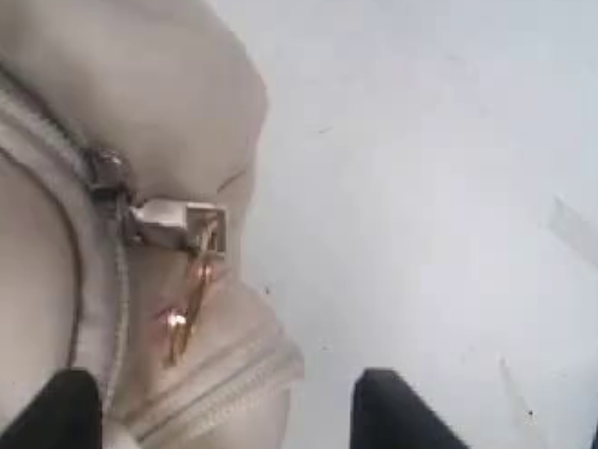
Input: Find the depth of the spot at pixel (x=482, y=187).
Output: Depth: 44.0 centimetres.
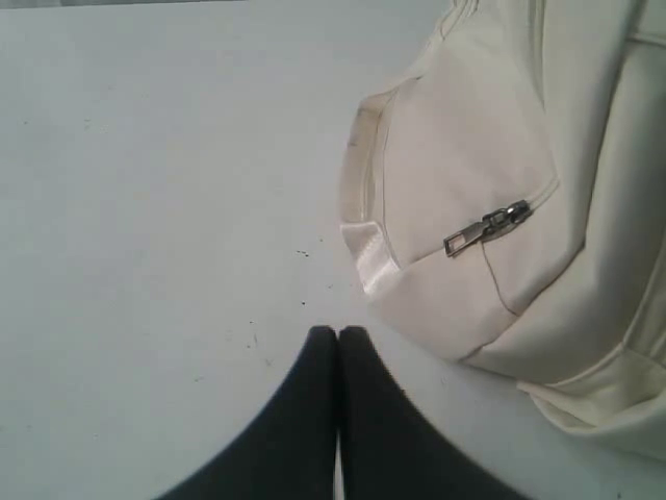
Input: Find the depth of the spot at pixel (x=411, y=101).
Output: Depth: 33.0 centimetres.
